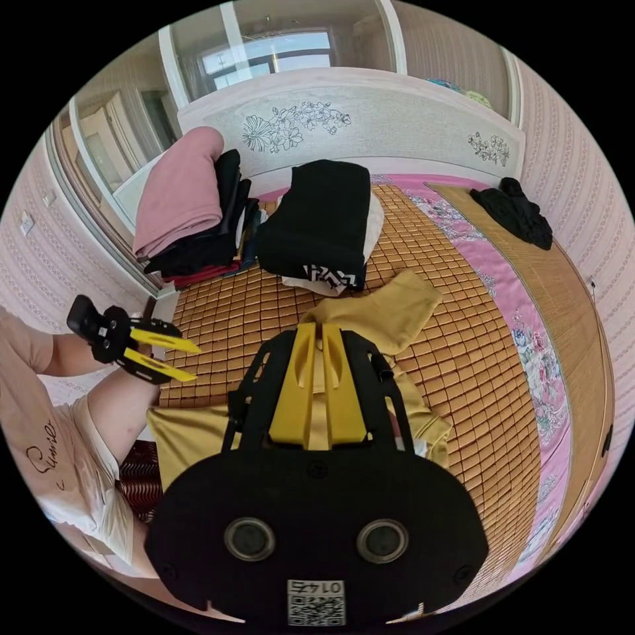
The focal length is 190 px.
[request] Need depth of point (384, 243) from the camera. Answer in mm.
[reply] 451 millimetres.
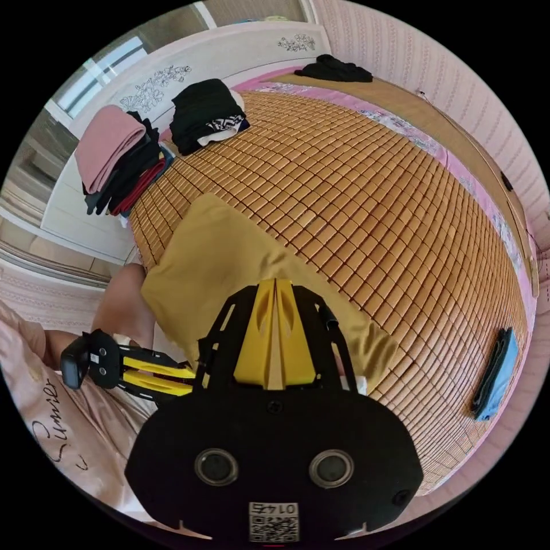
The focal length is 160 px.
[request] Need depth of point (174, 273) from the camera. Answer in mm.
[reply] 319 millimetres.
